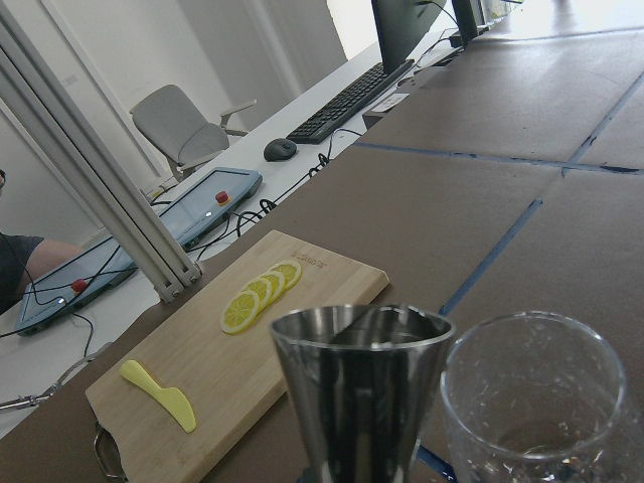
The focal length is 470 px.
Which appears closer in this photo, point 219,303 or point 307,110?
point 219,303

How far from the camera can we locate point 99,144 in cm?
58.0

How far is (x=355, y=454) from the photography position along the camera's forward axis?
0.170 meters

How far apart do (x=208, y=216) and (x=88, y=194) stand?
1.558 ft

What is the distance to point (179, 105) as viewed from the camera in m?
2.185

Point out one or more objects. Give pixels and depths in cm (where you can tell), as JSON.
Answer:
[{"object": "jigger", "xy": [362, 383], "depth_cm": 16.1}, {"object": "glass", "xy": [538, 403]}]

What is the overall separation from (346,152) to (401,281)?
0.389 meters

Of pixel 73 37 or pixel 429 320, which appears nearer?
pixel 429 320

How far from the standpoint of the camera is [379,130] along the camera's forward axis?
0.870 metres

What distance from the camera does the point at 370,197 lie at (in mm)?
699

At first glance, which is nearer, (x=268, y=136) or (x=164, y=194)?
(x=164, y=194)

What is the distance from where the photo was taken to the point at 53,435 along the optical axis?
567mm

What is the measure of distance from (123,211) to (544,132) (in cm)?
58.3

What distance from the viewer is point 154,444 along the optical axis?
468 millimetres

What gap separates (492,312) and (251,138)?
46.12 inches

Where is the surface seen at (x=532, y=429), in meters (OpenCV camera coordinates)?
(0.105, 0.092, 0.232)

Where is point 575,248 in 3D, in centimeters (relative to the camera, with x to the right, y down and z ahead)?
(25.3, 0.4, 46.8)

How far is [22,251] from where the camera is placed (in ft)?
4.312
